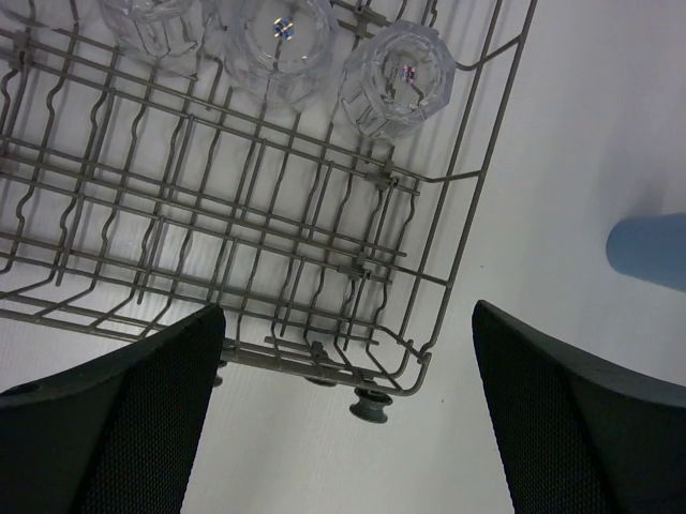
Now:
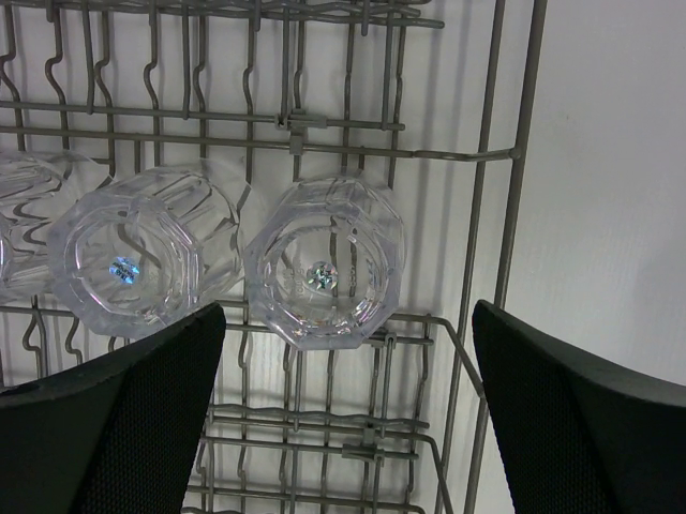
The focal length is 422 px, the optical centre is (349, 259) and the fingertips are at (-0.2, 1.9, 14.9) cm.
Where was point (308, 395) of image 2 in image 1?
[320, 218]
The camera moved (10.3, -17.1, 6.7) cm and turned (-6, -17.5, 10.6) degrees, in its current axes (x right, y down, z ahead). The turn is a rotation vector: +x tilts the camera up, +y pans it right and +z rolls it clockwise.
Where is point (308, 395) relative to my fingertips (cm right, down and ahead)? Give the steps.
Match in image 1: (320, 218)
Lens distortion: small
With the camera's turn undone = (320, 218) rotated by (6, 17.5, -10.6) degrees = (439, 165)
Shift in y = 165 − 395 = -230 px
Pixels from centre = 165 − 259 = -94 px
Depth = (focal length × move down − pixels from centre × move ahead) ÷ shift = (422 × (-17.1) − (-94) × 6.7) ÷ (-230) = (-7216.2 − (-629.8)) ÷ (-230) = -6586.4 ÷ (-230) = 28.6 cm
Right of the camera ≈ -2.8 cm
Down from the camera ≈ 9.4 cm
Offset = (right, down, depth) − fingertips = (-2.8, 9.4, 28.6) − (-0.2, 1.9, 14.9) = (-2.6, 7.5, 13.7) cm
Between the fingers? no
